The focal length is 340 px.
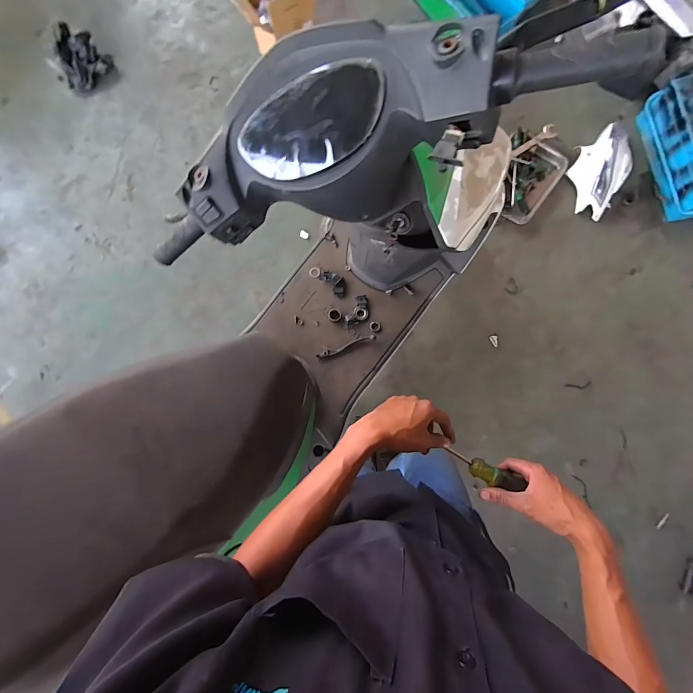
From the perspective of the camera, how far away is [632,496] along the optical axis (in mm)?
1447

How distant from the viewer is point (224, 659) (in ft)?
0.714

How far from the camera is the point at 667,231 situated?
1540mm

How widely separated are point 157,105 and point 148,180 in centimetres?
45.4

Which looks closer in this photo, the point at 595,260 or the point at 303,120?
the point at 303,120

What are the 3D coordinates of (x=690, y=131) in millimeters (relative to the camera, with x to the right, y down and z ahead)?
(1434, -896, 1424)

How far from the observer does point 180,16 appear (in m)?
1.700

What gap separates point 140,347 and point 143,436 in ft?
3.723

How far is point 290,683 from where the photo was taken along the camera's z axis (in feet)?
0.721

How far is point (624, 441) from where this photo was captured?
4.823 feet

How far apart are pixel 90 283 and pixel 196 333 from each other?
57.4 cm

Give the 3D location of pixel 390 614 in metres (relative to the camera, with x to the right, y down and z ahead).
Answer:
(0.037, 0.225, 0.286)

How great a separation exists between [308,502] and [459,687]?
23.0 centimetres

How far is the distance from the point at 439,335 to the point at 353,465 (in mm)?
1147

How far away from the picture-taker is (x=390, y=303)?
42.98 inches

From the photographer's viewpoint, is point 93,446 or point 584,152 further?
point 584,152

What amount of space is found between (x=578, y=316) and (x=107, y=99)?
8.063 feet

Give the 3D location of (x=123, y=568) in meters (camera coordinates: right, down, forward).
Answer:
(-0.256, 0.255, 0.392)

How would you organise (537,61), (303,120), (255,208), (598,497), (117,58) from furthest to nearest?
(117,58), (598,497), (255,208), (303,120), (537,61)

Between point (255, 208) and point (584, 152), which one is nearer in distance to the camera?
point (255, 208)

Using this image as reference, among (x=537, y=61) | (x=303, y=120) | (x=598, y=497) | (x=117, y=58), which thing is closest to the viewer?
(x=537, y=61)

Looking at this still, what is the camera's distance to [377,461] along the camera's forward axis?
54.75 inches

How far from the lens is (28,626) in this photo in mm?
326
